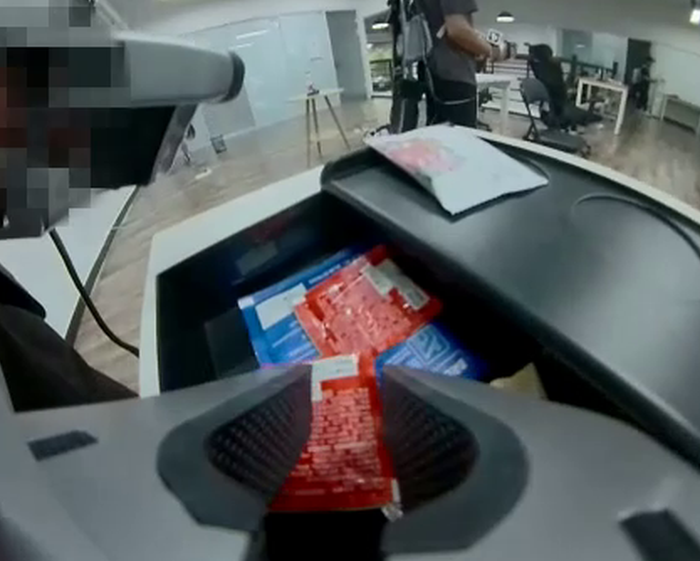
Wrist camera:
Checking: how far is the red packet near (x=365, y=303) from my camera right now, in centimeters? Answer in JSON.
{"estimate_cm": 14.6}

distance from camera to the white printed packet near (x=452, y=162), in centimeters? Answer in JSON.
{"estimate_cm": 12.9}

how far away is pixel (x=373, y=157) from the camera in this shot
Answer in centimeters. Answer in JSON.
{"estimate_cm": 16.4}

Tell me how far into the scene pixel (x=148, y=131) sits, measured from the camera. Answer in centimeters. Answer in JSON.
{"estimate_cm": 9.9}

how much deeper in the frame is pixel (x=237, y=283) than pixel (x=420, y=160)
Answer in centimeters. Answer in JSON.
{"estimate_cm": 3.8}

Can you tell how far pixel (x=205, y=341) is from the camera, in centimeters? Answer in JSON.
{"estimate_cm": 16.0}

